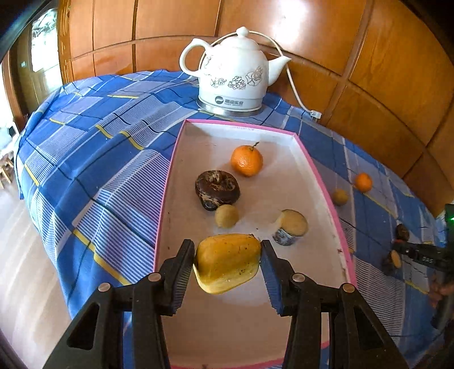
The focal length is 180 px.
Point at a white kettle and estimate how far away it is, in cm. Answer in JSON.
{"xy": [234, 74], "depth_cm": 26.4}
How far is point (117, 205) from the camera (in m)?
0.16
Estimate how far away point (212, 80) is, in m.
0.28
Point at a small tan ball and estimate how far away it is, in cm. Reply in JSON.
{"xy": [226, 216], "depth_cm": 16.7}
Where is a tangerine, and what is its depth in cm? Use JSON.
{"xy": [246, 160], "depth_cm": 20.7}
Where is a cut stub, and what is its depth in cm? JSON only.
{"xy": [291, 227], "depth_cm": 16.1}
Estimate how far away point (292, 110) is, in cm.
42.7
